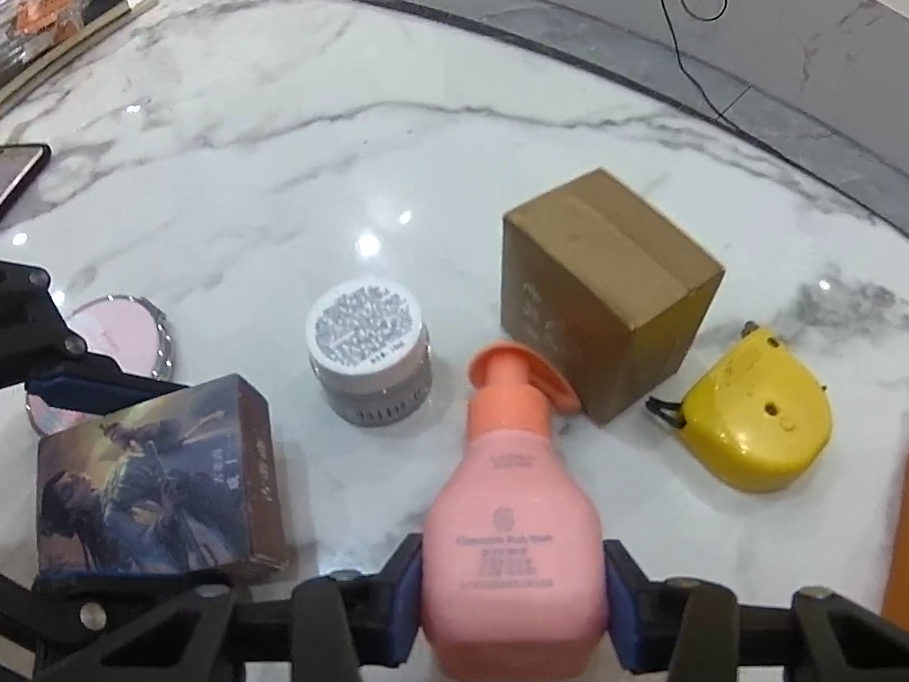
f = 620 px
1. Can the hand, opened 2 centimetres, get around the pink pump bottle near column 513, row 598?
no
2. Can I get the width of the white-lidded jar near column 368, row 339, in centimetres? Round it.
4 centimetres
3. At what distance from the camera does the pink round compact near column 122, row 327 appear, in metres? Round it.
0.21 metres
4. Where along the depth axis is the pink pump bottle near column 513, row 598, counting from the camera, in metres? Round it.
0.12 metres
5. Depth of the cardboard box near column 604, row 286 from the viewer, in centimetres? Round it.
17 centimetres
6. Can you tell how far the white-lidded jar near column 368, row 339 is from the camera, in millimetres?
189 millimetres
